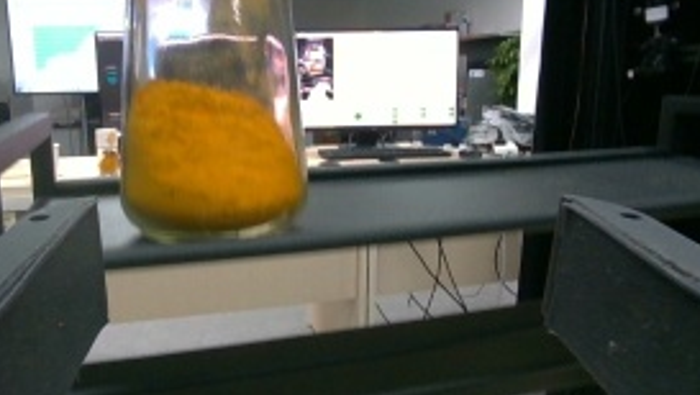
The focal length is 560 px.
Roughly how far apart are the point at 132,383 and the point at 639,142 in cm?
125.1

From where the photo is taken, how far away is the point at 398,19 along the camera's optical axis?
21.464ft

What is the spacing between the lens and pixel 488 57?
555.9 cm

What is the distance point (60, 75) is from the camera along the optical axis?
3.965m

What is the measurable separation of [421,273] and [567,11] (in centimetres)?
77.4

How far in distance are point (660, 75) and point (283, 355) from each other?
3.859 ft

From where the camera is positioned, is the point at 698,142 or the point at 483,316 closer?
the point at 483,316

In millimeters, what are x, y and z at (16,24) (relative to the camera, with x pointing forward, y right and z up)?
(3812, -2478, 1291)

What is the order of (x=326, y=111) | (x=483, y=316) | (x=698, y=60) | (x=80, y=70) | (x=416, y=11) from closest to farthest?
(x=483, y=316) < (x=698, y=60) < (x=326, y=111) < (x=80, y=70) < (x=416, y=11)

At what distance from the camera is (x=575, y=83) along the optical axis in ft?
4.308

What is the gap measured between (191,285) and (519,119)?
1.165 meters

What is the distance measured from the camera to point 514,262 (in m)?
1.721

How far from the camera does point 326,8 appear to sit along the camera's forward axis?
6.712m

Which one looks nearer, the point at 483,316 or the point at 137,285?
the point at 483,316

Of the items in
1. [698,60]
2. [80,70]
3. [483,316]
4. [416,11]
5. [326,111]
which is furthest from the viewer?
[416,11]

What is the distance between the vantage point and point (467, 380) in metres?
0.323

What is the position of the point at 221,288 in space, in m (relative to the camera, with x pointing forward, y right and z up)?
(1.450, -0.343, -0.242)

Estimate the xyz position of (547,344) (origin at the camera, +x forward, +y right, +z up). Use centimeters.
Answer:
(33.7, 11.1, -8.4)

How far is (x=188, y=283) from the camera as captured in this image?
4.651 ft

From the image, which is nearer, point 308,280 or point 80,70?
point 308,280

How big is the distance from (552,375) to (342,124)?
152.7 cm

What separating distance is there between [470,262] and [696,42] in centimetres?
78.7

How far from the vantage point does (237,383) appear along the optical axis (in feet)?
0.889
